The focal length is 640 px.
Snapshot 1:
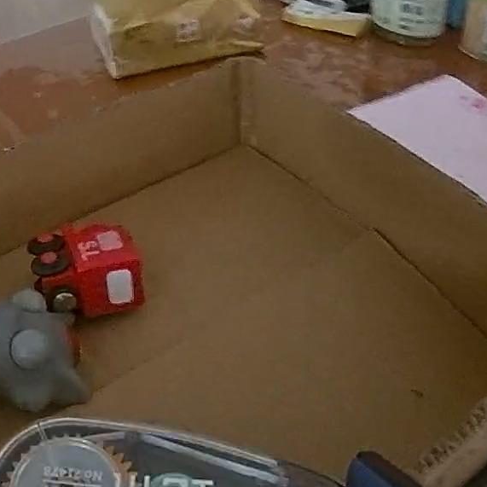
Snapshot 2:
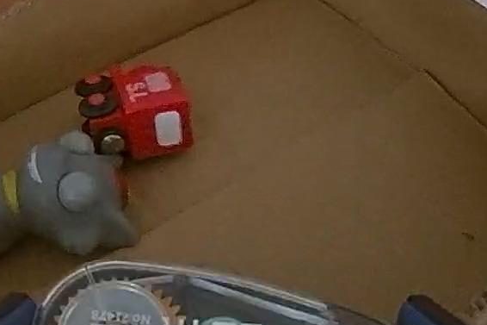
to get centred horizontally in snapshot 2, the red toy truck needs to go right.
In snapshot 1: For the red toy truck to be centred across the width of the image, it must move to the right.
